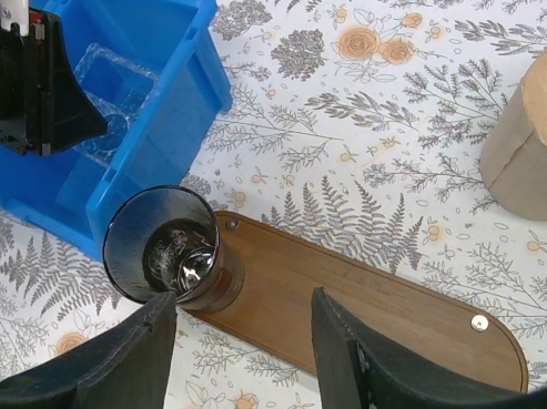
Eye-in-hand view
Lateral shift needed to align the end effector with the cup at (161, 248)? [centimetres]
left: 6.6 cm
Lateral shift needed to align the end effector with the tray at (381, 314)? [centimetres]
right: 10.8 cm
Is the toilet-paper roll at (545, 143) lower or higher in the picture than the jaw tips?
higher
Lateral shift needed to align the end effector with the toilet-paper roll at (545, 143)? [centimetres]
right: 19.2 cm
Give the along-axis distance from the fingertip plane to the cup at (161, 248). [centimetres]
13.8 cm
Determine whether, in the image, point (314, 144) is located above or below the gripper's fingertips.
above
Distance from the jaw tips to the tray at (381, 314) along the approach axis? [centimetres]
10.2 cm
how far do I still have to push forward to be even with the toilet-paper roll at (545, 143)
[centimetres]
14.8 cm
